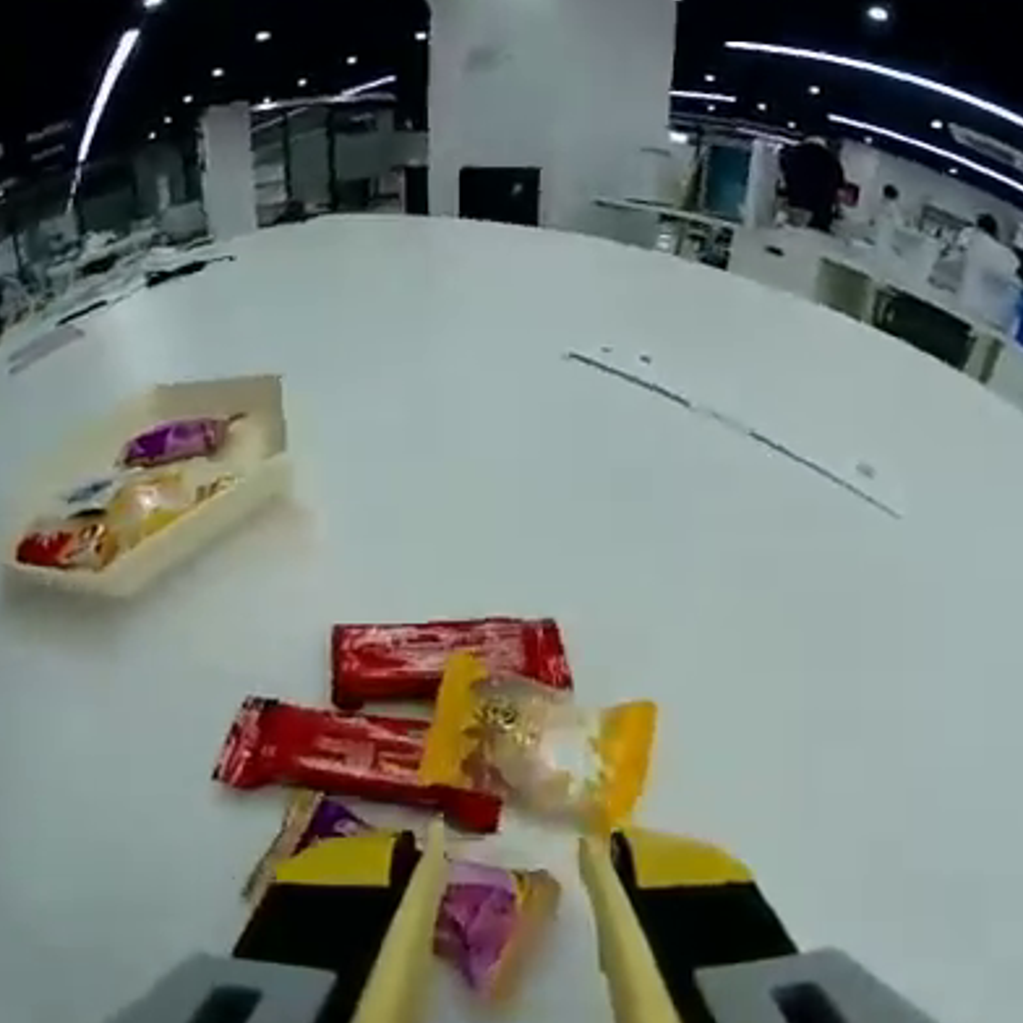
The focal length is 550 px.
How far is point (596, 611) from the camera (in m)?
0.23
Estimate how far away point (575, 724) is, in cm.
16.6
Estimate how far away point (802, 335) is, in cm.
55.9
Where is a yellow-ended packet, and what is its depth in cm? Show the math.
Position in the image: (512, 737)
Endpoints: (435, 715), (647, 770)
Size in pixels = √((647 − 435)² + (770 − 715)²) = 219 px
Actual size ≈ 6.9 cm
Distance = focal length × actual size / size in pixels = 550 × 6.9 / 219 = 17.3 cm
